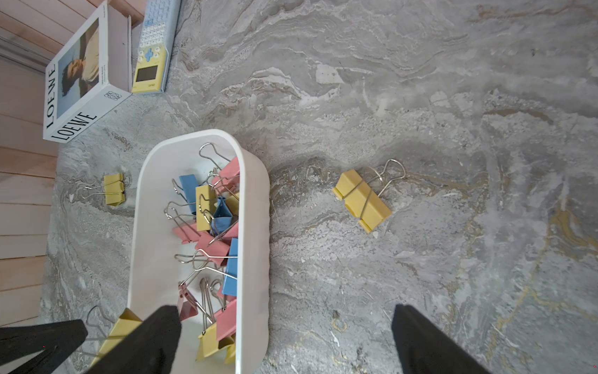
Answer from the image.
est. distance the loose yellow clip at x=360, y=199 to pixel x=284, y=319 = 6 in
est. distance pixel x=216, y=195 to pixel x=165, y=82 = 9 in
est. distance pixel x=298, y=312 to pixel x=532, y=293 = 7 in
